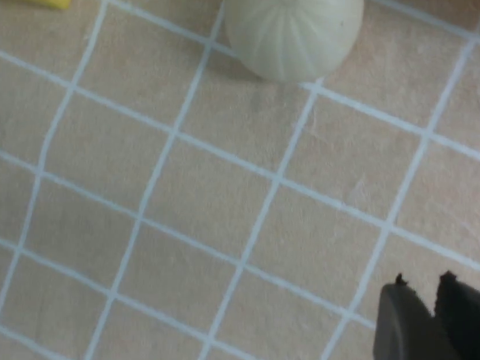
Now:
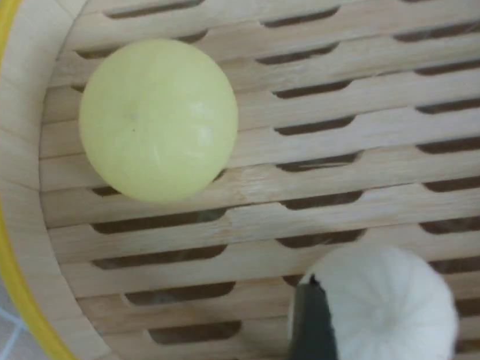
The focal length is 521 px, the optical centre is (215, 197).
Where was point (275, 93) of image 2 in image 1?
out of view
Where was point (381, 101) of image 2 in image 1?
out of view
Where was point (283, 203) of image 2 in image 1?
out of view
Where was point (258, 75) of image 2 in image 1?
out of view
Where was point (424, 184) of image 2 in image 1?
out of view
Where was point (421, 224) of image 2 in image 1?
out of view
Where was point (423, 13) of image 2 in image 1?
out of view
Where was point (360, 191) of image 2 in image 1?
out of view
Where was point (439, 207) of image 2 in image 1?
out of view
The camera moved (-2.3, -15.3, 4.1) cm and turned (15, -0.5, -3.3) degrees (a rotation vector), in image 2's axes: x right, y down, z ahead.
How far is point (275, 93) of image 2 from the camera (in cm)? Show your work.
Match in image 1: out of view, so can't triangulate
Estimated depth ≈ 18.9 cm
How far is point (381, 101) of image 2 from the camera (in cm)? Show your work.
Match in image 1: out of view, so can't triangulate
Estimated depth ≈ 18.0 cm
